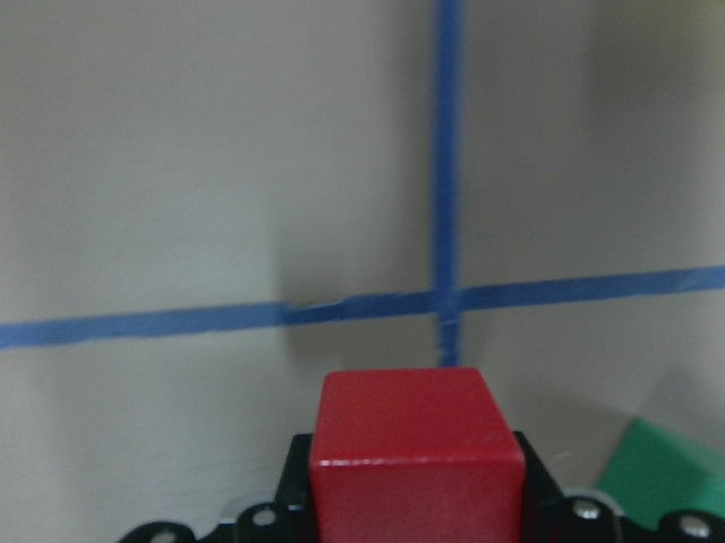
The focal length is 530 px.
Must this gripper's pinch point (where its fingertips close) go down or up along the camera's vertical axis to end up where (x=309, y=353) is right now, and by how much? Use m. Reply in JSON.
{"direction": "up", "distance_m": 0.025}

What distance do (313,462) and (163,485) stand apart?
131 mm

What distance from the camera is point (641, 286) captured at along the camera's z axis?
22.1 cm

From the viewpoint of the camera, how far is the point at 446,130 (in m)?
0.20

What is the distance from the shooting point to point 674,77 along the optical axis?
0.674 feet

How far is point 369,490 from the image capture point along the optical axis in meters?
0.12

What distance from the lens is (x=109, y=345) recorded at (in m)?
0.20

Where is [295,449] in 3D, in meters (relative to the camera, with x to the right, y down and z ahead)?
(-0.019, 0.049, 0.145)

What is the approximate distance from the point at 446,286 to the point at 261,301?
0.245 feet

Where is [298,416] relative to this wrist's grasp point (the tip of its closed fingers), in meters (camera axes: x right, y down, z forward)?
(-0.040, 0.002, 0.058)

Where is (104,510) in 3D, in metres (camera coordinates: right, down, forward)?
(-0.108, 0.099, 0.218)

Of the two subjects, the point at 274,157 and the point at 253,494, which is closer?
the point at 274,157

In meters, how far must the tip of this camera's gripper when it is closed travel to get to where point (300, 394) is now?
0.07

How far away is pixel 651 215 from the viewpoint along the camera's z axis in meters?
0.21

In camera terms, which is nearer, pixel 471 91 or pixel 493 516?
pixel 493 516

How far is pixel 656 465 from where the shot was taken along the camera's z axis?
20.5 cm

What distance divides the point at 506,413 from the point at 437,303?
2.31 inches

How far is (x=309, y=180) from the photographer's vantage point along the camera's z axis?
0.20 metres

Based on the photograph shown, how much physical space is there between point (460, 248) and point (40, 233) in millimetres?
160

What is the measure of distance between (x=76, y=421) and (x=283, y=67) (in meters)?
0.16

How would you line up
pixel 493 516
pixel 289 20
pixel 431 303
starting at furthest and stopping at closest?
1. pixel 431 303
2. pixel 289 20
3. pixel 493 516

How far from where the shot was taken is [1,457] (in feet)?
0.69

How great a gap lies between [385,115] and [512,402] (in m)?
0.13

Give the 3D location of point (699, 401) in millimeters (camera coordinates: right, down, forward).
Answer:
(149, 57, 234)

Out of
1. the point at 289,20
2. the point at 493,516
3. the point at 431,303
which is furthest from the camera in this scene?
the point at 431,303

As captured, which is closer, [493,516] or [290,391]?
[493,516]

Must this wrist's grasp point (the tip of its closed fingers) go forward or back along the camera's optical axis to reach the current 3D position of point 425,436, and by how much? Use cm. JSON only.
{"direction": "back", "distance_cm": 3.6}
